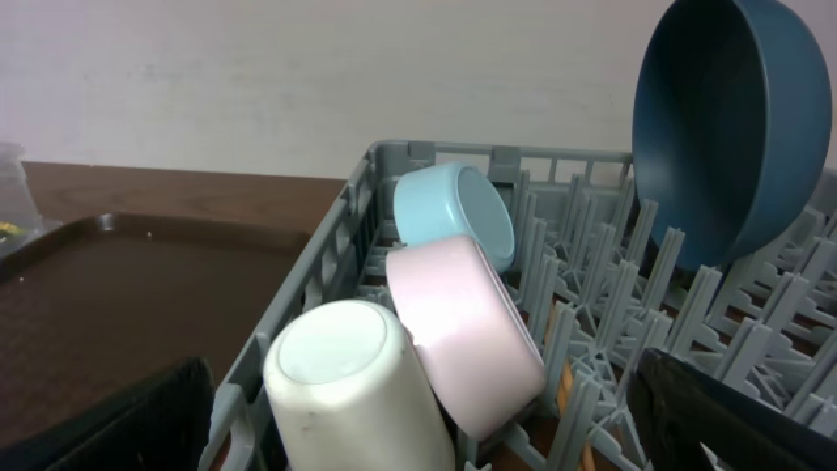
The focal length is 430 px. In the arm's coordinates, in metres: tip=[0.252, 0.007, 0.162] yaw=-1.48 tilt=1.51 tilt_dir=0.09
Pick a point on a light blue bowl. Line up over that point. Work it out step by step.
Light blue bowl: pixel (449, 204)
Going straight down, the gripper lands: below the image
Gap right in the image: about 0.025 m
Gap up in the image: about 0.223 m
Image right, in the arm's axes = (cos(yaw), sin(yaw)) = (cos(-1.48), sin(-1.48)) = (0.091, -0.996)
Image up, in the arm's axes = (-sin(yaw), cos(yaw)) = (0.996, 0.091)
Move = gap right * image right + gap up * image up = 0.025 * (0.091, -0.996) + 0.223 * (0.996, 0.091) = (0.224, -0.005) m
Goal = tip + move = (0.252, 0.007) + (0.224, -0.005) = (0.476, 0.002) m
Length of the move = sqrt(0.224^2 + (-0.005)^2) = 0.224 m
Lined up before moving (within 0.02 m)? 0.224 >= 0.02, so no
